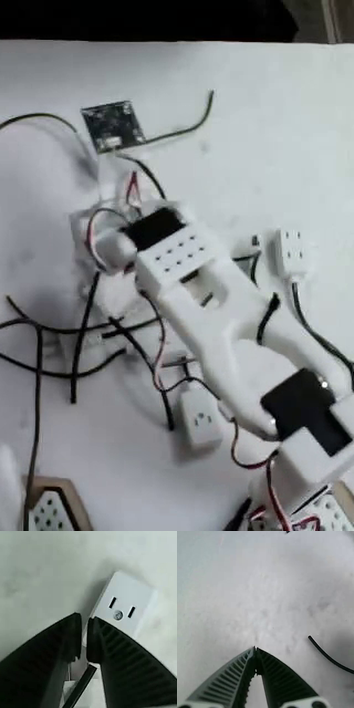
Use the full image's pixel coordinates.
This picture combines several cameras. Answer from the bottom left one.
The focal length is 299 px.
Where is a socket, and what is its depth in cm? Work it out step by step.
Position in the image: (123, 605)
Edge pixels: (102, 591), (144, 613)
Apparent size = √((144 − 102)² + (613 − 591)²) = 47 px
Physical size ≈ 2.9 cm
Depth = focal length × physical size / apparent size = 299 × 2.9 / 47 = 18.4 cm
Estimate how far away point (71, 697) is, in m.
0.182
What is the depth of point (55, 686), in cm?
10.2
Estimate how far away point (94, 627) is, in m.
0.125
